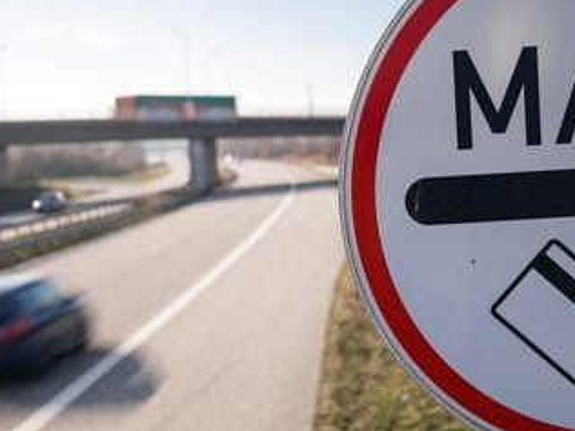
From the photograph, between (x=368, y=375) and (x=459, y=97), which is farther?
(x=368, y=375)

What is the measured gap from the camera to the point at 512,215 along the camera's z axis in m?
1.25

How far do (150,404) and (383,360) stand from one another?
3.43m

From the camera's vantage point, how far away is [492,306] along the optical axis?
128cm

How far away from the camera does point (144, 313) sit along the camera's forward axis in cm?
1529

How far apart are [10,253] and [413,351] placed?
26093 millimetres

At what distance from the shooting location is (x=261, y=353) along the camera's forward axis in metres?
11.5

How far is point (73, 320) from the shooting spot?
12195mm

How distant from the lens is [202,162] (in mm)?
58706

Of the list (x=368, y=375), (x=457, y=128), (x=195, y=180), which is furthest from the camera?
(x=195, y=180)

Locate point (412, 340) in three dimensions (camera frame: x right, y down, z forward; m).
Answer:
(0.25, 0.25, 1.34)

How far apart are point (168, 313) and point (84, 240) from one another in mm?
16615

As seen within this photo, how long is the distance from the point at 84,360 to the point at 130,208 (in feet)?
92.1

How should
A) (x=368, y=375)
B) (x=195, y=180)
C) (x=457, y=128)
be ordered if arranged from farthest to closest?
1. (x=195, y=180)
2. (x=368, y=375)
3. (x=457, y=128)

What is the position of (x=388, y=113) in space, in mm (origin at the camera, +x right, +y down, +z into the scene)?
(202, -203, 1319)

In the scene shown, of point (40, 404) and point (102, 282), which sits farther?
point (102, 282)

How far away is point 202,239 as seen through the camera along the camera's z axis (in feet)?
92.5

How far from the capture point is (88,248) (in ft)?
91.5

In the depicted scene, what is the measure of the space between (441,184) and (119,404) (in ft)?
29.5

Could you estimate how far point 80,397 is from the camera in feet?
32.5

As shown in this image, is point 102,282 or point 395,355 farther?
point 102,282

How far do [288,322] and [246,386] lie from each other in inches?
152

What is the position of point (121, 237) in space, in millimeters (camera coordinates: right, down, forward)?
(-7307, 963, 30826)
